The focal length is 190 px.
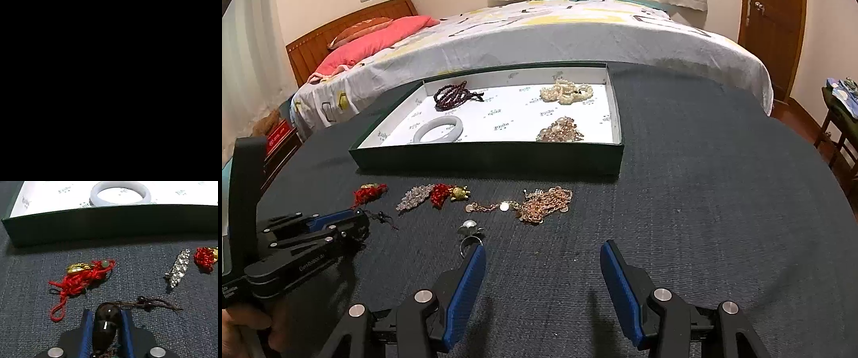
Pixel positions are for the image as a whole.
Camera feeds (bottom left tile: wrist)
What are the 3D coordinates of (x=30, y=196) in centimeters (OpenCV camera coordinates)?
(-9.7, -9.2, 21.7)

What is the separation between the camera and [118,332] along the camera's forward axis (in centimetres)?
12.3

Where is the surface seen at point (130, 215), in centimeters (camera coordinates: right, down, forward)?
(1.8, -4.4, 15.3)

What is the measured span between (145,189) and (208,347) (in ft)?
0.587

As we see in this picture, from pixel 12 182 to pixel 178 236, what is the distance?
0.257 metres

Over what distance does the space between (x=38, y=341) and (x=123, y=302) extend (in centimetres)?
6.5

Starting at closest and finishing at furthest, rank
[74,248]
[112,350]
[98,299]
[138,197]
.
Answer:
[112,350]
[98,299]
[74,248]
[138,197]

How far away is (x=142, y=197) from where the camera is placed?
216 millimetres

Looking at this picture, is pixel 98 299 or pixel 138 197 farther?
pixel 138 197

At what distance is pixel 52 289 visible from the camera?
0.469ft

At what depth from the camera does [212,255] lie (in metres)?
0.152

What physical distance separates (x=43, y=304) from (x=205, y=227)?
0.165 m

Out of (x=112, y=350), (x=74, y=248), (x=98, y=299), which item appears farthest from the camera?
(x=74, y=248)

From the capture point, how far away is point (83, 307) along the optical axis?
135mm

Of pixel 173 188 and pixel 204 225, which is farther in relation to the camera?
pixel 173 188

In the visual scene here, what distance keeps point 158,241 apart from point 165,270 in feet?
0.107

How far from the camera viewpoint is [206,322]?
0.416ft

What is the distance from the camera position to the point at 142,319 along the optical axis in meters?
0.130

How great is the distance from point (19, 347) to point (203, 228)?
0.192 metres

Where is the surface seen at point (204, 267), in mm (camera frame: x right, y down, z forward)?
(81, -2, 151)

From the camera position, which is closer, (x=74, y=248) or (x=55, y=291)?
(x=55, y=291)

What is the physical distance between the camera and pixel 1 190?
0.789ft

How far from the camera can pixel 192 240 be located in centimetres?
17.5
